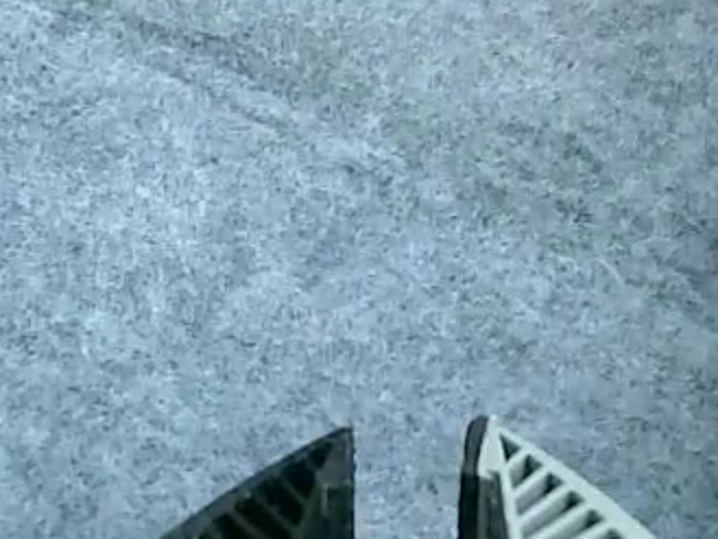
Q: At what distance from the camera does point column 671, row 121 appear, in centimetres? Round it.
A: Depth: 17 centimetres.
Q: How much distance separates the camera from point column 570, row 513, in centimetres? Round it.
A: Around 11 centimetres.
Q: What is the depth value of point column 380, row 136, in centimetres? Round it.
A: Its depth is about 17 centimetres.
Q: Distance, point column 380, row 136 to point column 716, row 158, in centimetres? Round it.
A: They're about 6 centimetres apart.
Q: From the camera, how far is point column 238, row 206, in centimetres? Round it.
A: Roughly 16 centimetres.
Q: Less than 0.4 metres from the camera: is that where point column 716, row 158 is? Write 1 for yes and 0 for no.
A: 1
